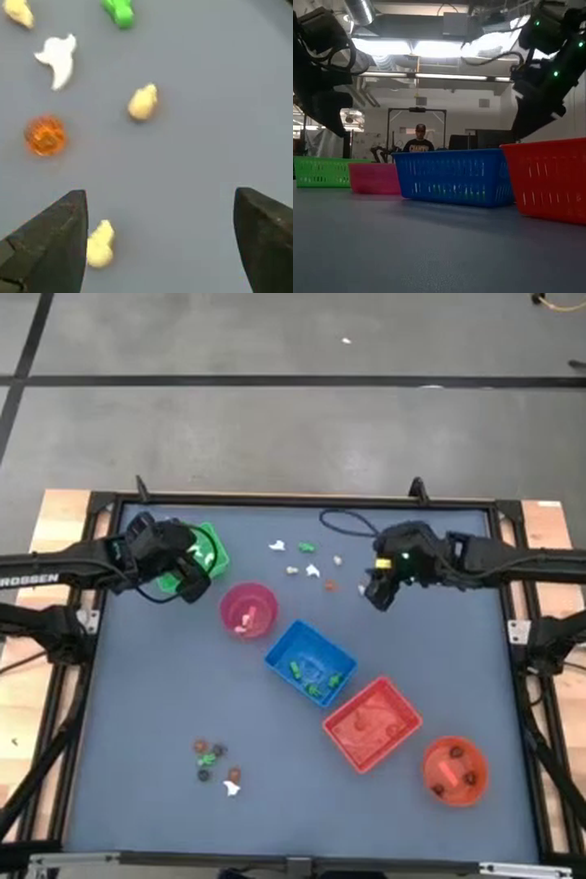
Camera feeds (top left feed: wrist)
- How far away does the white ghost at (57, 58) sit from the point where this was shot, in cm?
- About 23.9 centimetres.
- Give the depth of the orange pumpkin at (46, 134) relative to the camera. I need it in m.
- Around 0.218 metres.
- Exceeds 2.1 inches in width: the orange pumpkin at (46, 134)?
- No.
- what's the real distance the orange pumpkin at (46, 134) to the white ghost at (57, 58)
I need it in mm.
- 52 millimetres or so.
